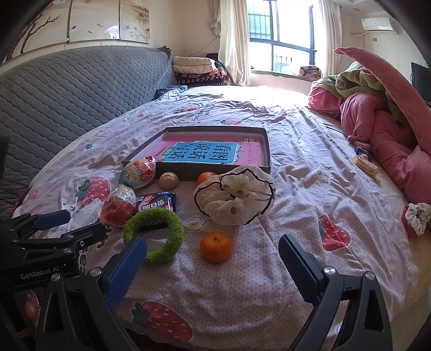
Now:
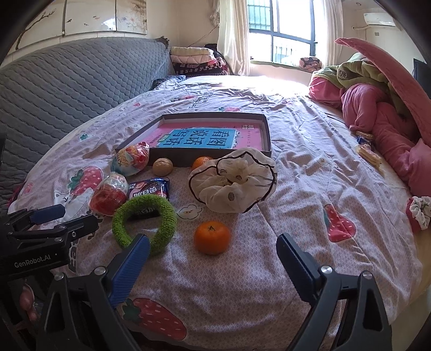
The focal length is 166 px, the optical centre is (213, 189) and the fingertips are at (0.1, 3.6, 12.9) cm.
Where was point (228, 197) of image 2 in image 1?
[231, 211]
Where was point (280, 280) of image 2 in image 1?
[278, 285]
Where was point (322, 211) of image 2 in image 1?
[317, 222]
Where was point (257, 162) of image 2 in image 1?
[257, 179]
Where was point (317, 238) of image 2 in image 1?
[313, 247]
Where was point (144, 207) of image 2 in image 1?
[153, 219]
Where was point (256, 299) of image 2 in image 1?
[256, 302]
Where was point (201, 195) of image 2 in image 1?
[206, 209]
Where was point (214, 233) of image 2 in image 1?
[219, 244]
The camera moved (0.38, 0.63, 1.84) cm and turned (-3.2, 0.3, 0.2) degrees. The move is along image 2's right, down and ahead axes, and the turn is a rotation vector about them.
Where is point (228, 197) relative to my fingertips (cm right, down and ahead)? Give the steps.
Match in image 1: (231, 211)
Lens distortion: small
Corrected for the turn = (231, 211) rotated by (3.2, -0.3, -0.2) degrees = (230, 202)
Parallax in y = 202 - 197 = 5 px, too small to triangulate
Depth by eye ≈ 17.2 cm
Right of the camera = (x - centre x) * depth / focal length = (228 - 213) * 17.2 / 166 = 1.6 cm
Down from the camera = (y - centre y) * depth / focal length = (197 - 189) * 17.2 / 166 = 0.8 cm
Offset = (right, down, depth) - fingertips = (1.6, 0.8, 17.2) - (0.1, 3.6, 12.9) = (1.5, -2.8, 4.3) cm
Between the fingers? no
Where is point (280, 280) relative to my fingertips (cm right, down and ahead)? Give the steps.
Match in image 1: (278, 285)
Lens distortion: too large to triangulate
Depth by eye ≈ 13.3 cm
Right of the camera ≈ 6.4 cm
Down from the camera ≈ 8.8 cm
Offset = (right, down, depth) - fingertips = (6.4, 8.8, 13.3) - (0.1, 3.6, 12.9) = (6.3, 5.2, 0.4) cm
Between the fingers? no
